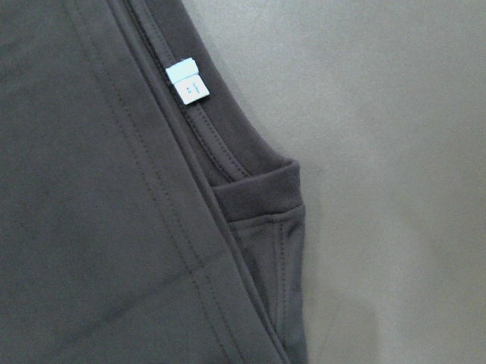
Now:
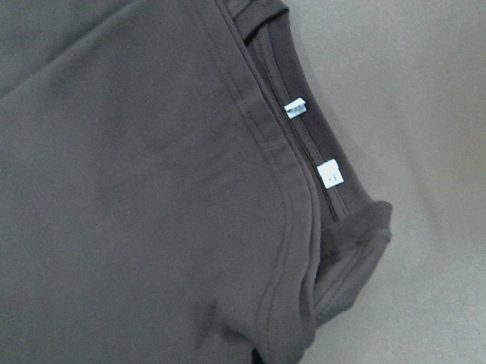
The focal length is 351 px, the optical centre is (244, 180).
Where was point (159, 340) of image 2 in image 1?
out of view
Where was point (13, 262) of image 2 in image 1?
out of view
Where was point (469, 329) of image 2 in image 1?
out of view
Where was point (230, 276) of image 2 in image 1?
out of view
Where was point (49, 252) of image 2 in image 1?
out of view
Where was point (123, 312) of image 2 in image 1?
out of view
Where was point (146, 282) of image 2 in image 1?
out of view
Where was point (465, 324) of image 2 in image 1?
out of view
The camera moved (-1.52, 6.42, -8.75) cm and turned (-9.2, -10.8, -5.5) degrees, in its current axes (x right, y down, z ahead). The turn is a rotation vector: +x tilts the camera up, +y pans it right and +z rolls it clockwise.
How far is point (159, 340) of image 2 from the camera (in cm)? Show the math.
Same point in image 1: out of view, so can't triangulate
Depth by eye ≈ 25.7 cm
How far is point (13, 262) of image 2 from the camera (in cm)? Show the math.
Same point in image 1: out of view, so can't triangulate
Depth by eye ≈ 28.9 cm
